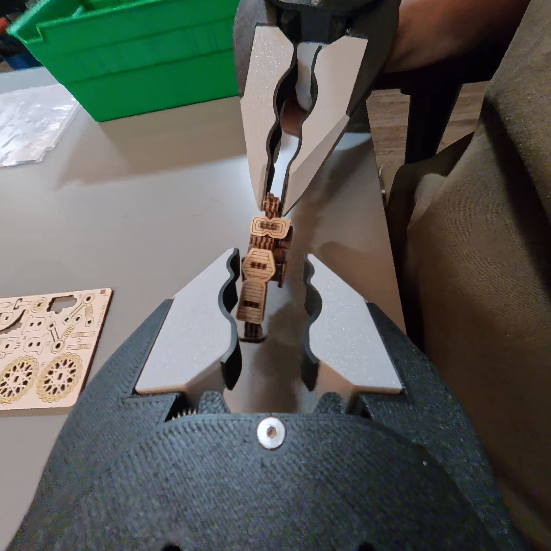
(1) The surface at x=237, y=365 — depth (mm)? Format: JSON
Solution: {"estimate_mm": 76}
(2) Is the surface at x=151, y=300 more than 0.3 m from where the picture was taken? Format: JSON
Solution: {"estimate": false}
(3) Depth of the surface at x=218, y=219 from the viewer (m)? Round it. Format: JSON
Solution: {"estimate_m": 0.23}
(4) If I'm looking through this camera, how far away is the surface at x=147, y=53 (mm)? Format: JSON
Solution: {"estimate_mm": 274}
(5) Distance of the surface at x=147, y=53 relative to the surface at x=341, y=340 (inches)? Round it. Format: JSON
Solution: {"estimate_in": 15}
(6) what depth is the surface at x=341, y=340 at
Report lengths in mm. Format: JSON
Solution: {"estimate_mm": 77}
